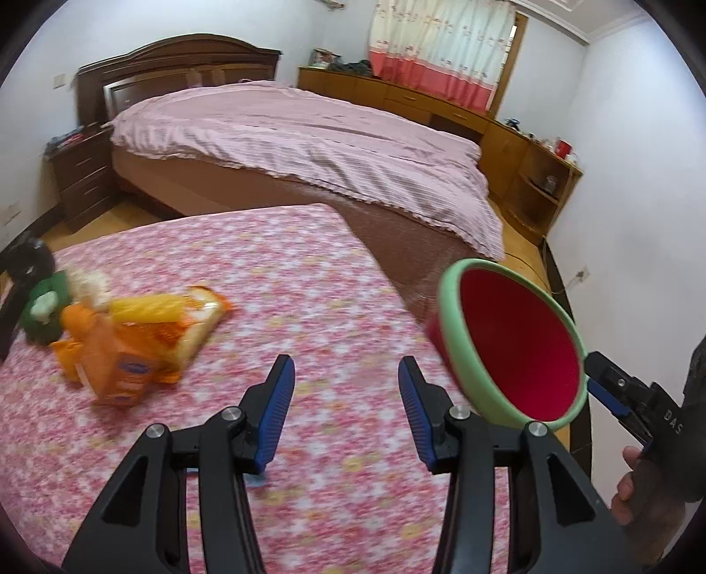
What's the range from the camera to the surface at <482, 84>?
Its depth is about 2.09m.
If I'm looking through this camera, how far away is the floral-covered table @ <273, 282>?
Depth: 0.27m.
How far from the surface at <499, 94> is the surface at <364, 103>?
Somewhere around 1.57m.
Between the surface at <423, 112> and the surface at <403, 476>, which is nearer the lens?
The surface at <403, 476> is closer.
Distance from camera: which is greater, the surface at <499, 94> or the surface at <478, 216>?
The surface at <499, 94>, by depth.
